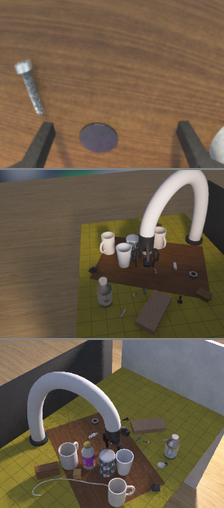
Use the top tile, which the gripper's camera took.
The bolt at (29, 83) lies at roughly nine centimetres from the camera.
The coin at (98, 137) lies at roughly eleven centimetres from the camera.
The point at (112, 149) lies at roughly twelve centimetres from the camera.
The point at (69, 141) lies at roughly eleven centimetres from the camera.
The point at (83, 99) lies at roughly ten centimetres from the camera.
